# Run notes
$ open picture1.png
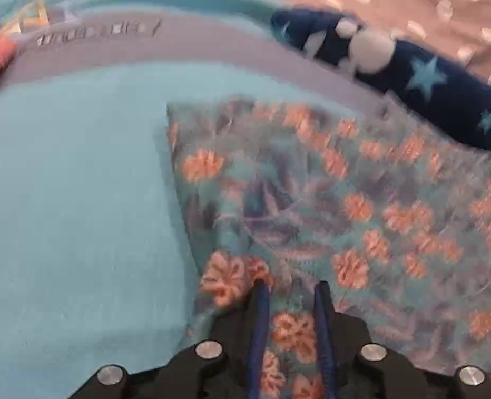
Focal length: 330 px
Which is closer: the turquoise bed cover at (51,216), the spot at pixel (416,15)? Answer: the turquoise bed cover at (51,216)
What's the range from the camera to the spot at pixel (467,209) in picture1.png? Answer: 0.223 metres
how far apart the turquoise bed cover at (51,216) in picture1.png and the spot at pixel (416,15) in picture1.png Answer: 1.043 metres
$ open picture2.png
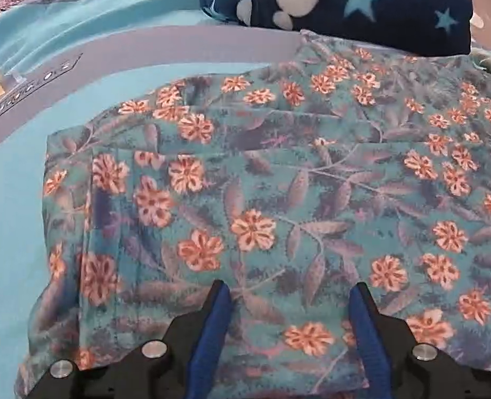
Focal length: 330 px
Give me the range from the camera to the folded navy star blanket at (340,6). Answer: 0.303 metres
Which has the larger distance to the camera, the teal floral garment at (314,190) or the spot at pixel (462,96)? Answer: the spot at pixel (462,96)
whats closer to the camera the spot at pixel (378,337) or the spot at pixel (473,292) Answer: the spot at pixel (378,337)
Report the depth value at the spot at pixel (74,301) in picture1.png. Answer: 0.103 metres
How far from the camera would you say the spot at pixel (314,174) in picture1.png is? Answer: 0.161 metres
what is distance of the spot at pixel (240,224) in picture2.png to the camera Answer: 0.134 metres
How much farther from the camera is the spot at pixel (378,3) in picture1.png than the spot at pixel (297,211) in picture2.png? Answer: 0.587 metres
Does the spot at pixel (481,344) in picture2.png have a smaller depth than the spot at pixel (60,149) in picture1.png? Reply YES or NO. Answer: YES
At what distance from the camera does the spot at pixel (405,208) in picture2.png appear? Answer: 0.144 metres
